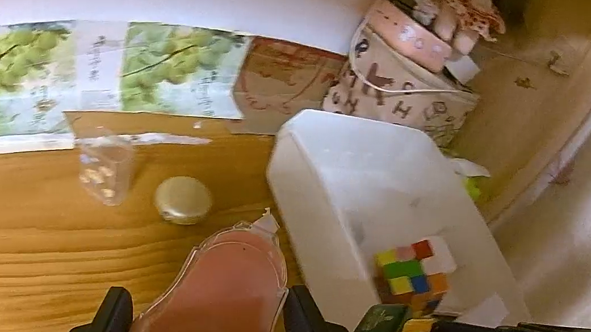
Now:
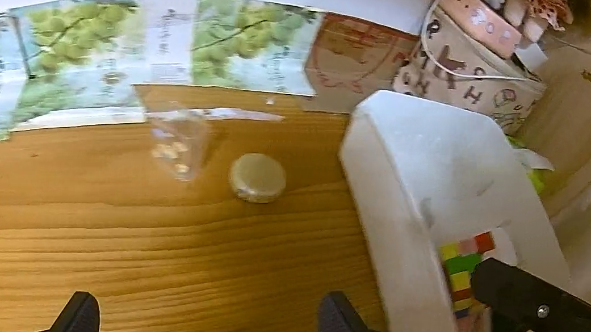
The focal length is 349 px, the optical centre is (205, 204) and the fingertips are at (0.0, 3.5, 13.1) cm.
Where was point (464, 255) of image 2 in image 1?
[401, 261]
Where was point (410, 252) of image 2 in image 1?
[342, 265]
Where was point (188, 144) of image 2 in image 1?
[114, 169]
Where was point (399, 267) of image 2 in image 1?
[332, 279]
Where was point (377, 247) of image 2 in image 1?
[308, 262]
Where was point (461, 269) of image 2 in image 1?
[400, 274]
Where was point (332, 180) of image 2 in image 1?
[260, 200]
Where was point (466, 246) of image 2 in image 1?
[404, 253]
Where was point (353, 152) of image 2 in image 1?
[280, 172]
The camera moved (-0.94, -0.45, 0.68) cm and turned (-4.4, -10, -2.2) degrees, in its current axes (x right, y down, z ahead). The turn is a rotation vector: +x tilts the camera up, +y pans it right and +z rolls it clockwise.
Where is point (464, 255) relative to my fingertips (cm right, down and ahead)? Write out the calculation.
Same point in image 1: (401, 261)
Lens distortion: too large to triangulate
Depth ~ 24.5 cm
Right of the camera ~ 23.0 cm
Down from the camera ~ 4.4 cm
From the fingertips = (right, down, depth) - fingertips = (23.0, 4.4, 24.5) - (0.0, 3.5, 13.1) = (23.0, 0.9, 11.4) cm
Between the fingers? no
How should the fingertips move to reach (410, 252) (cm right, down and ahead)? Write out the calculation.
Same point in image 1: (342, 265)
Lens distortion: too large to triangulate
Depth ~ 23.9 cm
Right of the camera ~ 16.1 cm
Down from the camera ~ 3.8 cm
From the fingertips = (right, down, depth) - fingertips = (16.1, 3.8, 23.9) - (0.0, 3.5, 13.1) = (16.1, 0.3, 10.8) cm
Between the fingers? no
